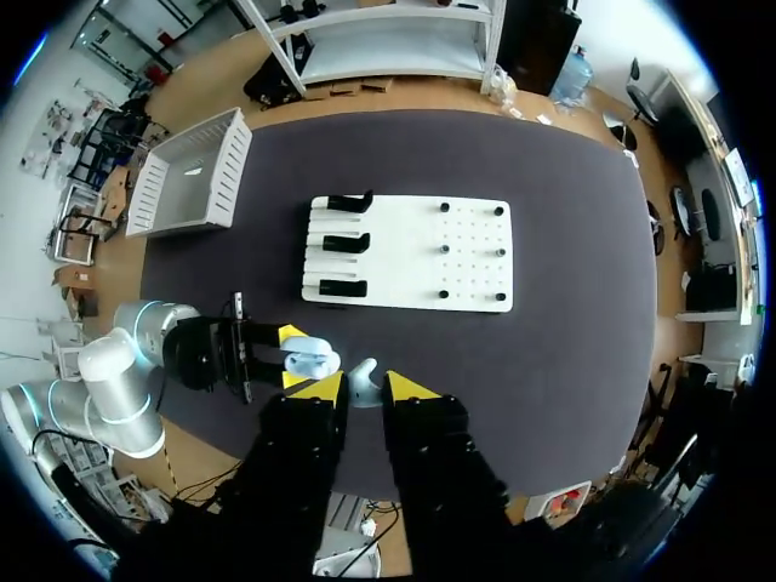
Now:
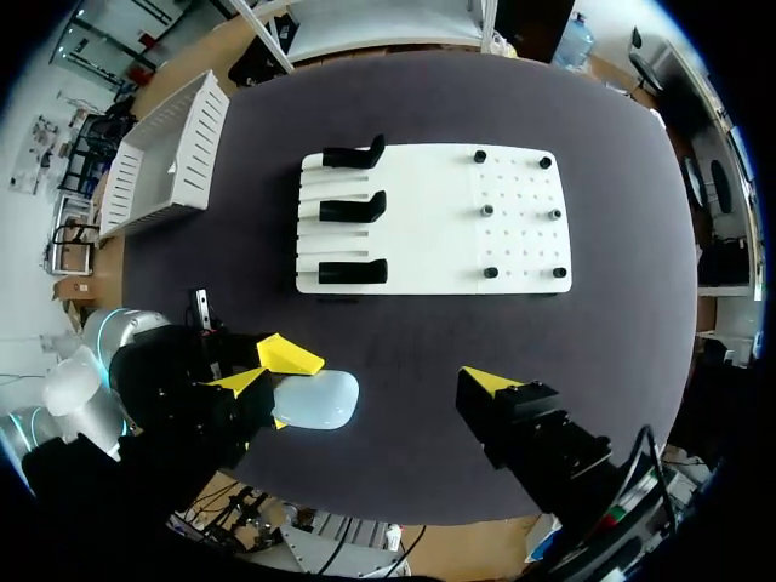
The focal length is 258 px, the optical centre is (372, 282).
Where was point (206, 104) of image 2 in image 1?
[234, 139]
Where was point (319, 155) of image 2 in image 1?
[325, 198]
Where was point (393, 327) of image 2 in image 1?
[370, 330]
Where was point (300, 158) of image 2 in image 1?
[310, 197]
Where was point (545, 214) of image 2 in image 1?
[492, 252]
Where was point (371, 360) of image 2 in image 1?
[353, 352]
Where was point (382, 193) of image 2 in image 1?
[368, 234]
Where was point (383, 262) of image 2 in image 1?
[364, 282]
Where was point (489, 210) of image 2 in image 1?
[446, 248]
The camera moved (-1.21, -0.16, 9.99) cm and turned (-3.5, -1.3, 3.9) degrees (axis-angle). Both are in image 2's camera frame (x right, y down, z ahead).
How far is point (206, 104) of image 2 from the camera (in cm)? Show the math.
Same point in image 1: (234, 139)
Lens distortion: too large to triangulate
Depth by eye ≈ 26.1 cm
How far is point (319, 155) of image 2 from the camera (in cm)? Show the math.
Same point in image 1: (325, 198)
Lens distortion: too large to triangulate
Depth by eye ≈ 26.7 cm
